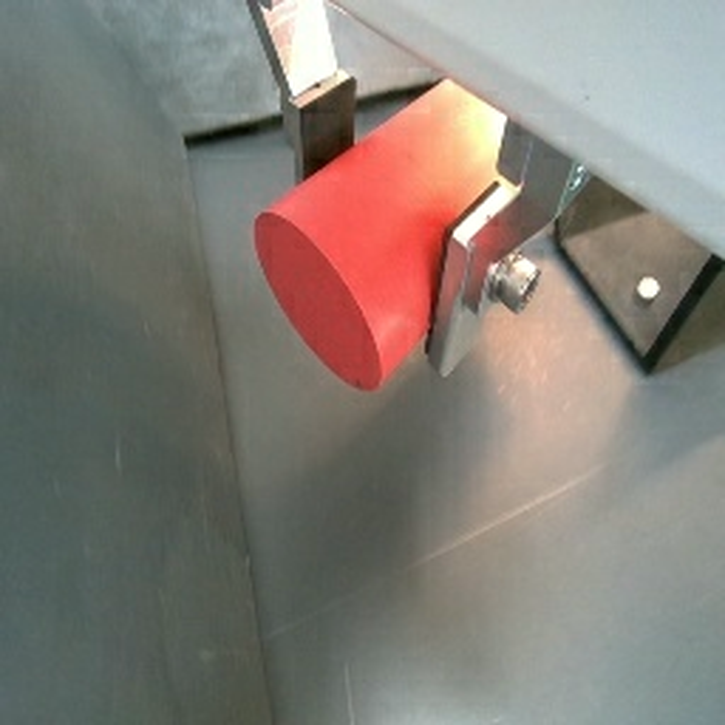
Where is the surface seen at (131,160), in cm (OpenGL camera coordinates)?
(-11.9, 8.3, -23.6)

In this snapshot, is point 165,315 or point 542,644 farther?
point 165,315

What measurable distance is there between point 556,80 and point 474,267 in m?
0.050

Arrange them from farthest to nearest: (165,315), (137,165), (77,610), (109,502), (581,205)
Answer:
(581,205) → (137,165) → (165,315) → (109,502) → (77,610)

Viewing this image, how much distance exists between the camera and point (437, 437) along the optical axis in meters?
0.208

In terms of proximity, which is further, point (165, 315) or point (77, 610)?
point (165, 315)

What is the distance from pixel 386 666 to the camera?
162 mm

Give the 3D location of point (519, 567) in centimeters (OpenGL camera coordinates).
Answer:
(6.8, -6.2, -18.0)

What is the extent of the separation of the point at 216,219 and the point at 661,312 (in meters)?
0.260

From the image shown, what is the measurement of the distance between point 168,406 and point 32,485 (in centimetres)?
5.8

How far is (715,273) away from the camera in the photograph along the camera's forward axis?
186 mm

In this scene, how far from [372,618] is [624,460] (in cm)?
13.0

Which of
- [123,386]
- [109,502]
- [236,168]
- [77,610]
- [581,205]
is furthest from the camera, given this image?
[236,168]

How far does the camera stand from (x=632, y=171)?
0.199 ft

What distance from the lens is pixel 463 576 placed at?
0.584 feet

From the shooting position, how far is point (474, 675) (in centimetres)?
16.1

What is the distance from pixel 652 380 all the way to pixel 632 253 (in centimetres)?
6.7

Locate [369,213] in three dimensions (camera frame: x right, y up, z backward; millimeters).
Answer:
(4, 32, -124)

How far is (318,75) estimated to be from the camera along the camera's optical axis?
141 millimetres

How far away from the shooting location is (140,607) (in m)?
0.129

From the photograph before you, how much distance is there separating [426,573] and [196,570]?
88 mm

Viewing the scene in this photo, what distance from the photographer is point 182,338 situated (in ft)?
0.660

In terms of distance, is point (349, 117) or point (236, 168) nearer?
point (349, 117)
